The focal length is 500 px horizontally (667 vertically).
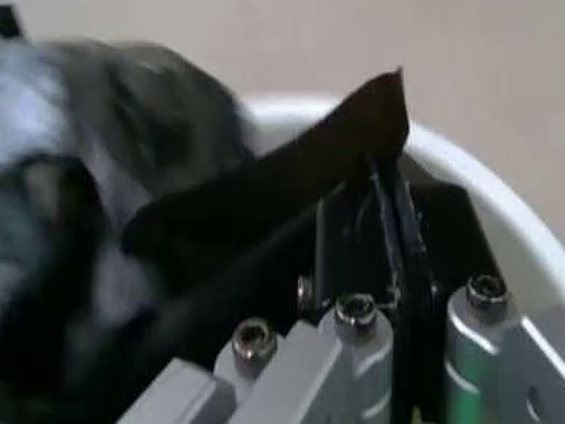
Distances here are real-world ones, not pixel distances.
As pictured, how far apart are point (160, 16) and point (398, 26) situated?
258 millimetres

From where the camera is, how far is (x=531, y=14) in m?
0.349

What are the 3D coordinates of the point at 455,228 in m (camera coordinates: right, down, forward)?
(0.037, 0.003, 0.103)

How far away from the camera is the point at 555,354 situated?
0.070 m

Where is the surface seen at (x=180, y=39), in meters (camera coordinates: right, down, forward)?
(-0.108, -0.139, 0.532)

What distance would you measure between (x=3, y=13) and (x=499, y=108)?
992 millimetres

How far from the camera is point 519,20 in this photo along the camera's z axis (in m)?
0.356

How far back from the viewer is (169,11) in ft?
1.693

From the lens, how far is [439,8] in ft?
1.252

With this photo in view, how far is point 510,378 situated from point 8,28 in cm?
115.2

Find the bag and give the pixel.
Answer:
[300,160]

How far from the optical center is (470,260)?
0.096m

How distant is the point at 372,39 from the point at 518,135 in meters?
0.140

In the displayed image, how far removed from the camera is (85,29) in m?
0.593

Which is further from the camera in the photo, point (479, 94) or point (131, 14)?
point (131, 14)

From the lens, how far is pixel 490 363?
8.3 cm
